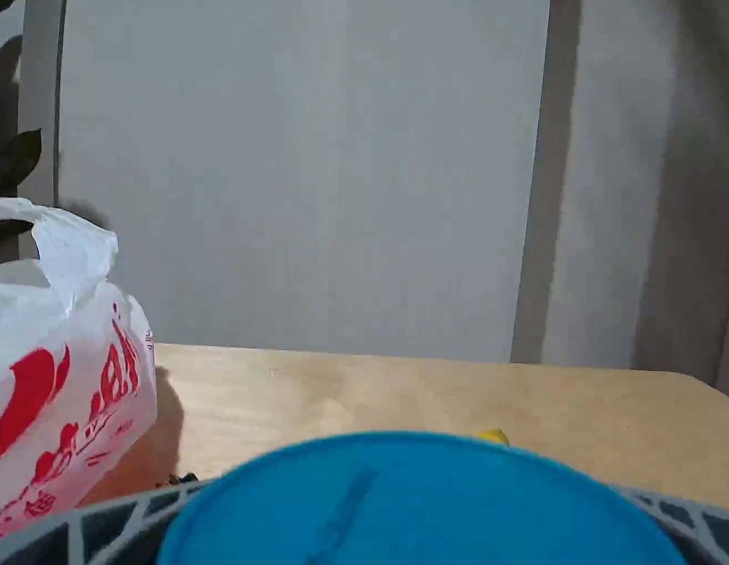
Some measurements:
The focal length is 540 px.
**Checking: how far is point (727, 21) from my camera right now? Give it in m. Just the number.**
1.51

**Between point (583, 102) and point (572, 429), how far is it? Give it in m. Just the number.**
1.44

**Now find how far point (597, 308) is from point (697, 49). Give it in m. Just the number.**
0.86

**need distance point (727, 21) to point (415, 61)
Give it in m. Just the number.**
1.04

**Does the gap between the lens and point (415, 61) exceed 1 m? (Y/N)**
Y

